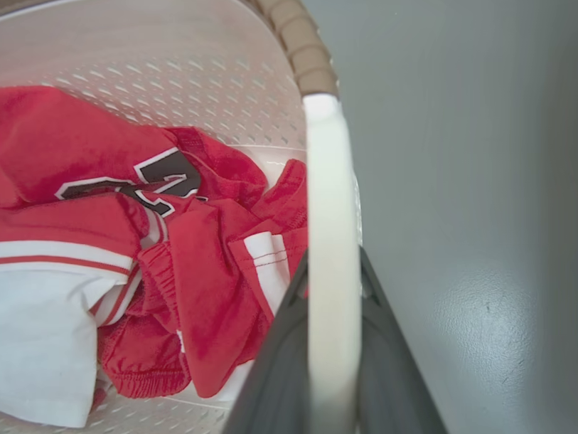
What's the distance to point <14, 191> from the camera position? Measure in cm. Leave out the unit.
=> 21.1
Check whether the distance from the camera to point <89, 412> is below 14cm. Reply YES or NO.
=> NO.
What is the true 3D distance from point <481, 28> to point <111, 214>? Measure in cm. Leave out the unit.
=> 46.3
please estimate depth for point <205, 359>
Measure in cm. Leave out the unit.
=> 20.3
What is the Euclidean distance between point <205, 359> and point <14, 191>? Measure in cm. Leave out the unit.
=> 14.7
